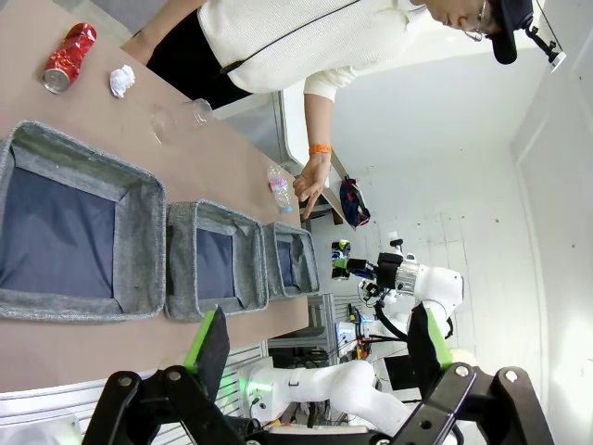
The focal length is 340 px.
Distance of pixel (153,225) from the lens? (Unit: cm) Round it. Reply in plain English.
The z-distance from the camera to pixel (153,225) is 51 cm.
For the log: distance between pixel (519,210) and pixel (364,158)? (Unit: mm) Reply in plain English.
The Euclidean distance from pixel (519,210) to pixel (364,158) measures 1747 mm.
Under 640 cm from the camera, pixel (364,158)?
Yes
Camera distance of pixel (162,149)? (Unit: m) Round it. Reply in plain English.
Pixel (162,149) sits 0.65 m from the camera.
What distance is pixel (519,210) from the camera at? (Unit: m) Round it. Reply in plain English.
Pixel (519,210) appears at a camera distance of 3.00 m.
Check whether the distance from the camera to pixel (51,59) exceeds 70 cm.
No
